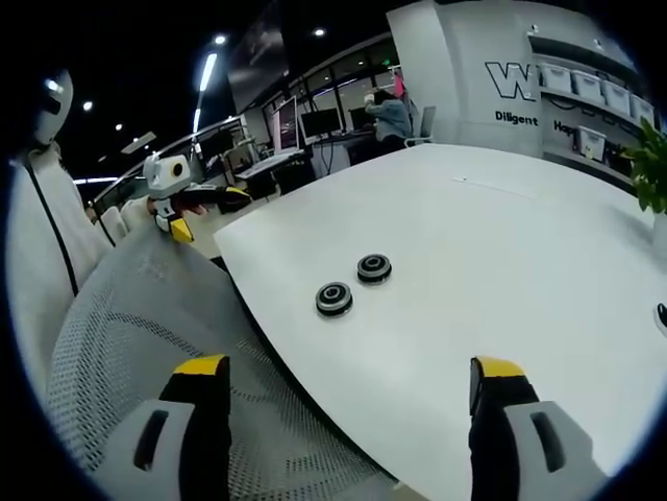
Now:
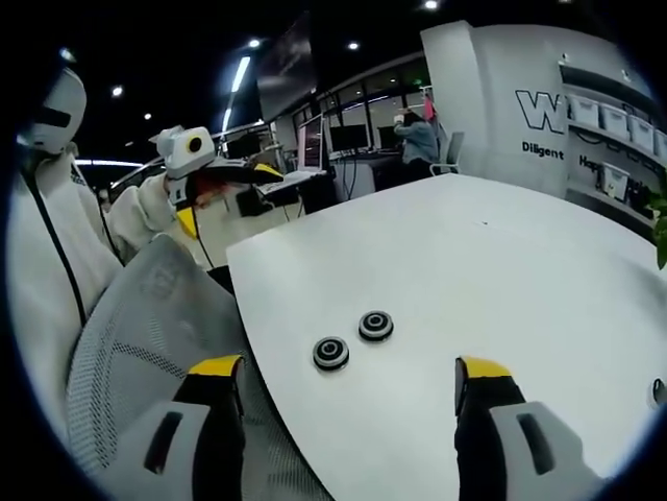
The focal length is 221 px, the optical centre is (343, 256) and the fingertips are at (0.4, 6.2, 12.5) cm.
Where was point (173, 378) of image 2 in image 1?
[172, 345]
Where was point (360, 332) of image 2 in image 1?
[358, 275]
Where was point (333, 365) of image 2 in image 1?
[337, 308]
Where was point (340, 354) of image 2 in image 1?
[343, 297]
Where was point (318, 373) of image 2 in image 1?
[323, 319]
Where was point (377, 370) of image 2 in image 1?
[381, 312]
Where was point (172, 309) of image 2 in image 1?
[168, 283]
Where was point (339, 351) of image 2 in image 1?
[341, 294]
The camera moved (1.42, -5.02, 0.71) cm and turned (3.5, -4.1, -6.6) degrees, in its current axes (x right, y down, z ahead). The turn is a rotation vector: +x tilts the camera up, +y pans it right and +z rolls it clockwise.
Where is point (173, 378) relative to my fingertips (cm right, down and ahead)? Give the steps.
Same point in image 1: (172, 345)
Lens distortion: too large to triangulate
Estimated depth ~ 14.1 cm
Right of the camera ~ -16.4 cm
Down from the camera ~ 11.8 cm
From the fingertips = (right, down, depth) - fingertips = (-16.4, 11.8, 14.1) - (0.4, 6.2, 12.5) = (-16.8, 5.6, 1.6) cm
Between the fingers? no
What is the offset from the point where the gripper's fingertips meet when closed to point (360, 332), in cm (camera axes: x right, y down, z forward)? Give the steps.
Same point in image 1: (358, 275)
Lens distortion: small
With the camera's turn undone = (358, 275) rotated by (-3.5, 4.1, 6.6) degrees = (371, 291)
Parallax in y = 291 - 332 = -41 px
Pixels from centre = 291 - 256 = 35 px
Depth = (focal length * move down - pixels from centre * move ahead) / parallax = (221 * (-5.02) - 35 * 0.71) / (-41) = (-1109.42 - 24.85) / (-41) = -1134.27 / (-41) = 27.7 cm
Right of the camera ~ 2.2 cm
Down from the camera ~ 9.9 cm
From the fingertips = (right, down, depth) - fingertips = (2.2, 9.9, 27.7) - (0.4, 6.2, 12.5) = (1.8, 3.7, 15.2) cm
Between the fingers? no
